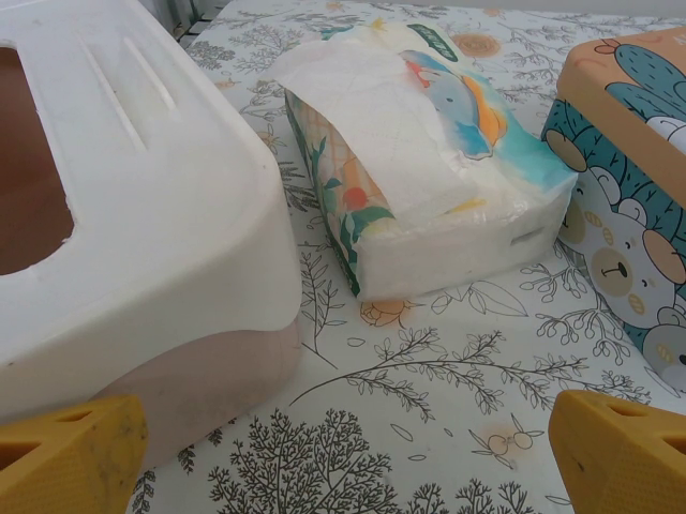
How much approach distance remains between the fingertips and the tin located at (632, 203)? Around 78 millimeters to go.
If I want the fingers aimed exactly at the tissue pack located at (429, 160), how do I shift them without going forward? 27 millimeters right and 41 millimeters up should do it.
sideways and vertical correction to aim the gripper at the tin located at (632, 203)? Move 105 millimeters right and 24 millimeters up to align with the tin located at (632, 203).
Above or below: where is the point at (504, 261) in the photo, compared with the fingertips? The point at (504, 261) appears above the fingertips in the photo.
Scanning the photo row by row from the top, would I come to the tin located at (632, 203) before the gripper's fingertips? Yes.
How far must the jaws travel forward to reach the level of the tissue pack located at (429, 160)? Around 70 millimeters forward.
